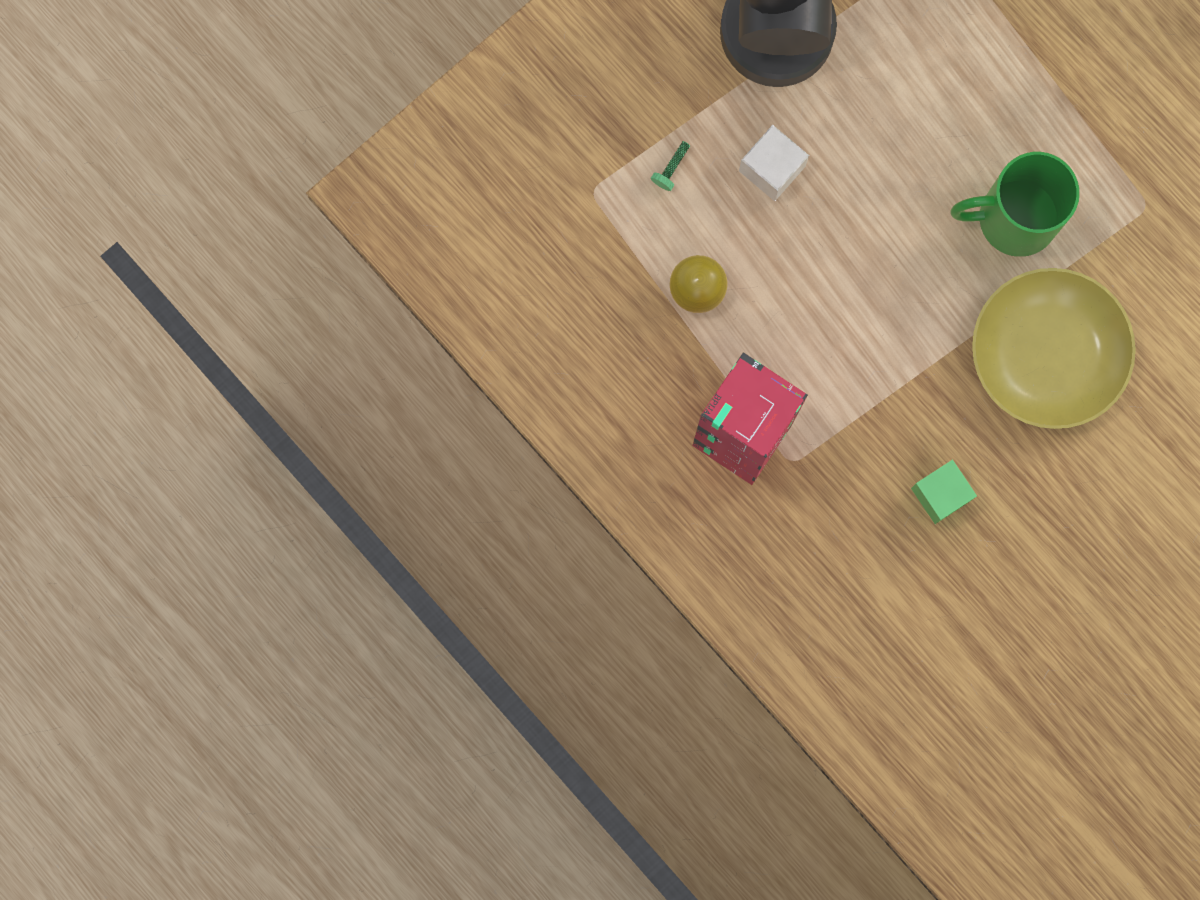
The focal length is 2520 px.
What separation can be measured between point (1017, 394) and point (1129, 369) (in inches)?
4.34

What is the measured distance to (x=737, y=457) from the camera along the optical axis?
236.0 cm

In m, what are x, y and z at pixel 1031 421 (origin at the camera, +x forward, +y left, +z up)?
(2.444, -0.419, 0.028)

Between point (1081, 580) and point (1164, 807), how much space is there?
231 millimetres

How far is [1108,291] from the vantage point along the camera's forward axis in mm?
2461

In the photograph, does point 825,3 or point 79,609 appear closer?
point 825,3

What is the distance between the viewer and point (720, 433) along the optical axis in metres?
2.293

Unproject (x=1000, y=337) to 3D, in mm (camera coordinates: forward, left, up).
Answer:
(2478, -394, 111)

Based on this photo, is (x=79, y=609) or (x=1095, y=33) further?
(x=79, y=609)

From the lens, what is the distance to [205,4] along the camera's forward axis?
3.265m

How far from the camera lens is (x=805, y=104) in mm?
2516

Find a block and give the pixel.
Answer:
[943,491]

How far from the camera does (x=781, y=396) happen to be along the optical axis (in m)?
2.269

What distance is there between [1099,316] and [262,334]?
1176 mm

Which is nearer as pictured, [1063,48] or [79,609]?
[1063,48]

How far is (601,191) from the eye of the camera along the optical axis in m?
2.504

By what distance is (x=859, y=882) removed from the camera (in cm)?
311.5

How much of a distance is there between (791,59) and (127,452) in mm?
1122

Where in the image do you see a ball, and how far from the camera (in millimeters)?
[698,284], 2434 millimeters
